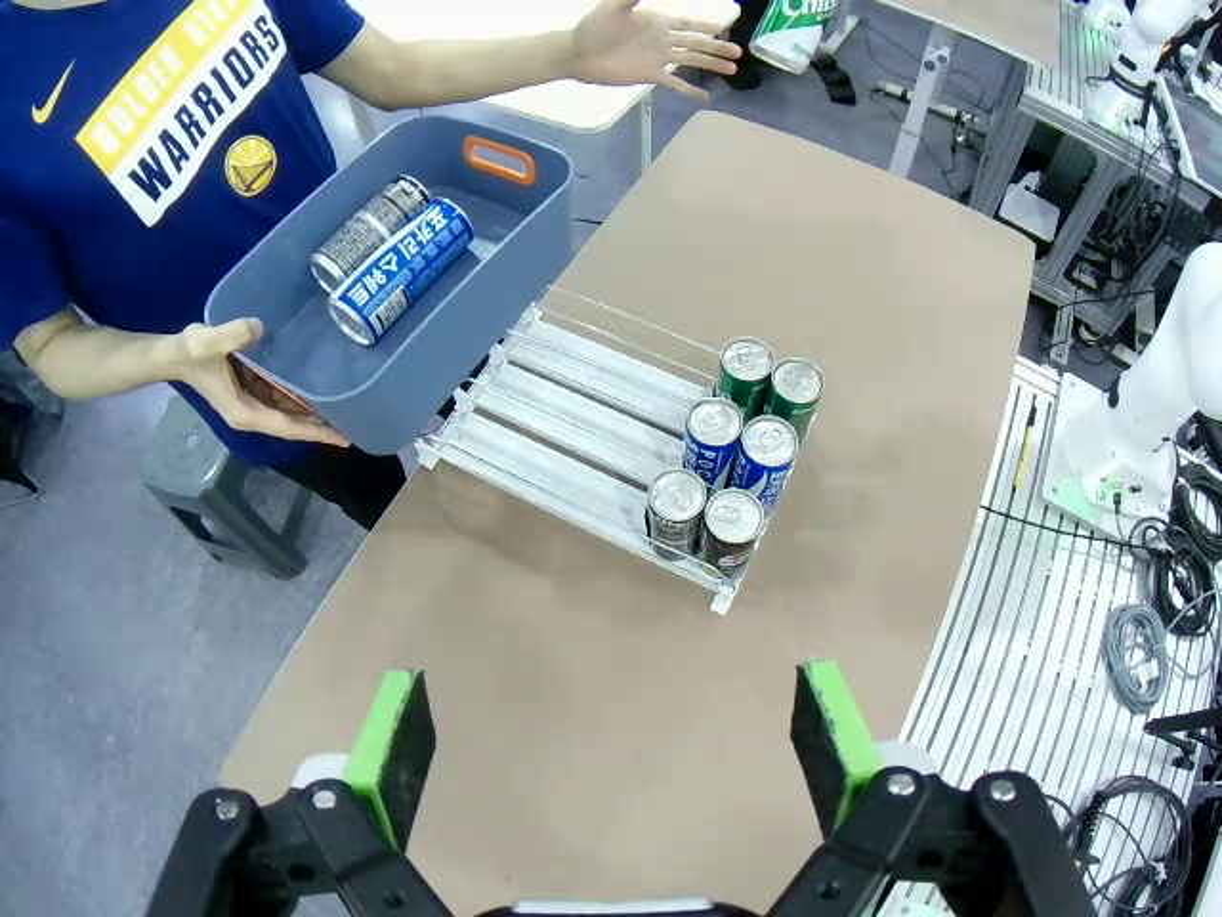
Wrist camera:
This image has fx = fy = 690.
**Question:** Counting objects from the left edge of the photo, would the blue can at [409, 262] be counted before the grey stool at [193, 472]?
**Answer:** No.

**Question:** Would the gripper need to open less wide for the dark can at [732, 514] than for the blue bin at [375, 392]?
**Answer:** Yes.

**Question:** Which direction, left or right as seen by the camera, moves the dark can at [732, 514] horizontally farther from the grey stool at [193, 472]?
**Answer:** Right.

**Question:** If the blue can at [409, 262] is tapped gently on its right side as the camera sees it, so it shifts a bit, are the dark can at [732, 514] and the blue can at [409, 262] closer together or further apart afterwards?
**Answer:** Further apart.

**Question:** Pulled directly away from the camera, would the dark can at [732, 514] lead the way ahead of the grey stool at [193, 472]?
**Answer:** No.

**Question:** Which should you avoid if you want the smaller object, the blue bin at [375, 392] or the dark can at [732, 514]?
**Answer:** The blue bin.

